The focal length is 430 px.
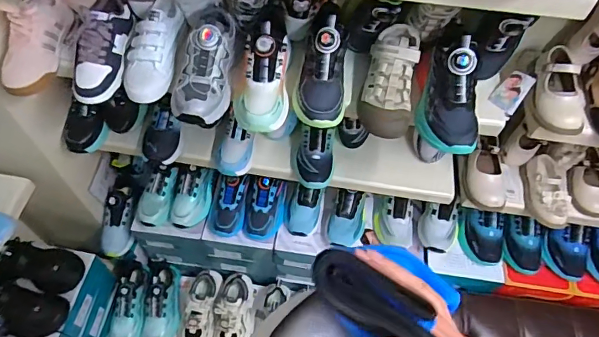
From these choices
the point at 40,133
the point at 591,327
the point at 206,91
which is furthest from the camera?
the point at 591,327

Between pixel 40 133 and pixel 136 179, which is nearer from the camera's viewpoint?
pixel 40 133

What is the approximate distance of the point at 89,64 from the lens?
76.7 cm

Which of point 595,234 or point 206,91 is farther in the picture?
point 595,234

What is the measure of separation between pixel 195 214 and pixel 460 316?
2.540 ft

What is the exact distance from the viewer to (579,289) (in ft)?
3.969

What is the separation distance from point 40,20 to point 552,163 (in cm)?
116.9

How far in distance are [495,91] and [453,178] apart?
0.299 metres

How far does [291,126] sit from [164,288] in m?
0.652

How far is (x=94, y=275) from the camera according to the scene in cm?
119.5

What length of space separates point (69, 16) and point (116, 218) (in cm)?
65.5

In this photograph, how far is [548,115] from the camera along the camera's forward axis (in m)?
0.819

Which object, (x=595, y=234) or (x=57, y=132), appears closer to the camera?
(x=57, y=132)

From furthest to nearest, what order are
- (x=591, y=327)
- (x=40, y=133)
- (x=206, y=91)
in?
(x=591, y=327) → (x=40, y=133) → (x=206, y=91)

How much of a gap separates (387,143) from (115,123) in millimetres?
680

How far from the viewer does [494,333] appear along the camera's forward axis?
3.911 ft

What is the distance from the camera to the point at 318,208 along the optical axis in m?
1.237

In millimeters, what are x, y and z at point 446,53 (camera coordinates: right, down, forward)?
(257, -201, 767)

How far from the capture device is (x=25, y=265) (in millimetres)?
1074

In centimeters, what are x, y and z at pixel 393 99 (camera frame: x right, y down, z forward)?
(16.6, -12.3, 77.5)

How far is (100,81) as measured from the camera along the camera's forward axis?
0.782m

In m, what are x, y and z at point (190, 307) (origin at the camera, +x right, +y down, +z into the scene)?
(-0.328, 0.417, 1.304)

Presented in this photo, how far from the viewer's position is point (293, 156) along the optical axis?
1.053 m
